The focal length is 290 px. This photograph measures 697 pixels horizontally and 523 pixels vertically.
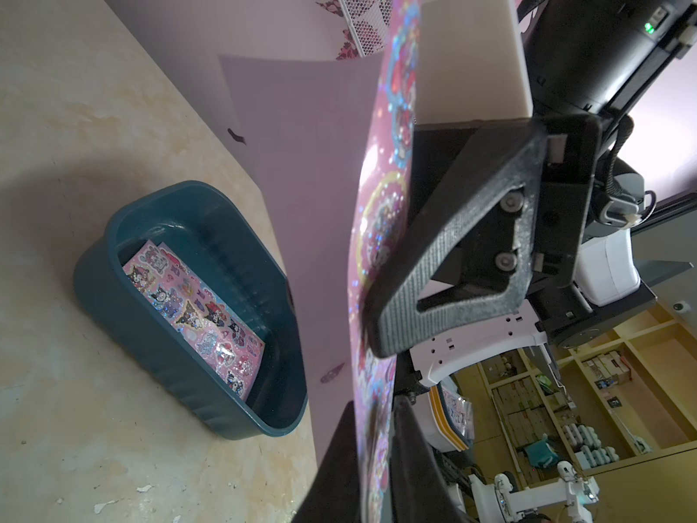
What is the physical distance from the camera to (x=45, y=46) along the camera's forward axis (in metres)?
0.30

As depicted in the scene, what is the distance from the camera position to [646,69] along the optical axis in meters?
0.14

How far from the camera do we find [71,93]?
0.31m

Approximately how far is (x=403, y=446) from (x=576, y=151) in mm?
109

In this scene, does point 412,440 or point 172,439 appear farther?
point 172,439

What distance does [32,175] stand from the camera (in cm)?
25.5

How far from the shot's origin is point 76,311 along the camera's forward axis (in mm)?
245

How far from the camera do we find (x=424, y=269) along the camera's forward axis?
74 mm

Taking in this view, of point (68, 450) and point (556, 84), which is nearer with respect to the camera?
point (556, 84)

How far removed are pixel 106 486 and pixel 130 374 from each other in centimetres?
7.0

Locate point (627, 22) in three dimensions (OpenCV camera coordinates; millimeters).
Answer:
(126, -101, 116)

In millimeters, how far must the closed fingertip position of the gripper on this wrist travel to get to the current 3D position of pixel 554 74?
171

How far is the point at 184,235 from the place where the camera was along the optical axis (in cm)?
35.4

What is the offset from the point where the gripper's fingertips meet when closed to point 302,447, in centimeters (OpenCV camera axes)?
(-6.6, 18.2, 30.4)

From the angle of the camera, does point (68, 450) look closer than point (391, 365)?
No

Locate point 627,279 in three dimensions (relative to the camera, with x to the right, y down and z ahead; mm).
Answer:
(284, 17, 271)

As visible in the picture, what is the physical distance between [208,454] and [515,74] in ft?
1.17

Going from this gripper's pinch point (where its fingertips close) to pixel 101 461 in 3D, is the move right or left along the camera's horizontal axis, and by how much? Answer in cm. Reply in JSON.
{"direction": "left", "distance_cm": 18.0}

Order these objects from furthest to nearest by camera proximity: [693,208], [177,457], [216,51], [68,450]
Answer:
[693,208], [216,51], [177,457], [68,450]

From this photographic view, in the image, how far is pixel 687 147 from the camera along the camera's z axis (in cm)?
58.8

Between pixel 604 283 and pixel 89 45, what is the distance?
2.000 ft

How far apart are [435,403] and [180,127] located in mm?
763

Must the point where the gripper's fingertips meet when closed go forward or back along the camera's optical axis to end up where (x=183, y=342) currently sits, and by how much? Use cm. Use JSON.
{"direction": "forward", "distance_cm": 14.0}

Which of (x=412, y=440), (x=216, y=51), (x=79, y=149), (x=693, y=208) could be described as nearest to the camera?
(x=412, y=440)

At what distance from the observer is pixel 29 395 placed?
0.21m

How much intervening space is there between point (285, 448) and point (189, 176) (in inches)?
13.79

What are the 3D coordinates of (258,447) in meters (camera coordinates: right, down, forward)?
(-0.097, 0.192, 0.341)
